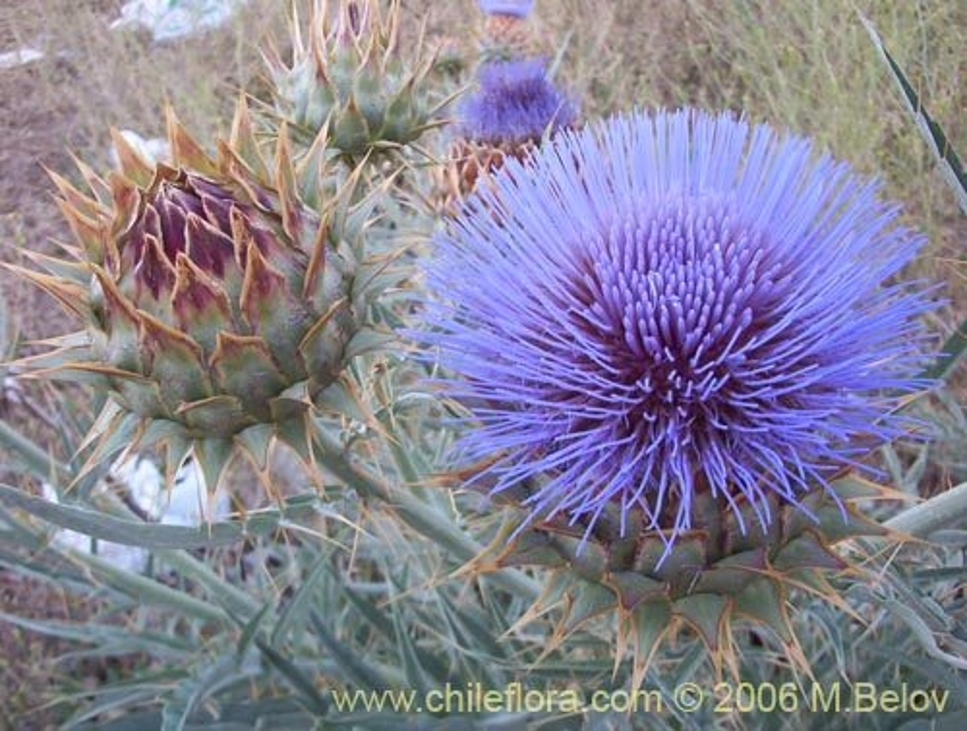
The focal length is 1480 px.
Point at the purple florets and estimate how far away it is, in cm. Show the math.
Position in the image: (673, 320)
Edge pixels: (422, 335), (929, 300)
Size in pixels = sqrt((929 - 422)^2 + (335 - 300)^2) = 508 px
True size: about 8.3 cm
Distance = focal length * true size / size in pixels = 1480 * 8.3 / 508 = 24.2 cm
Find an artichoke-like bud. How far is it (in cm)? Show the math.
Position in the image: (215, 294)
Edge pixels: (103, 457), (320, 140)
Size in pixels = sqrt((320 - 103)^2 + (457 - 140)^2) = 384 px
True size: about 6.4 cm
Distance = focal length * true size / size in pixels = 1480 * 6.4 / 384 = 24.7 cm
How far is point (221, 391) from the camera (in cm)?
24.2
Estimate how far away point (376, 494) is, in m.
0.273
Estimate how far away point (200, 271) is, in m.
0.239
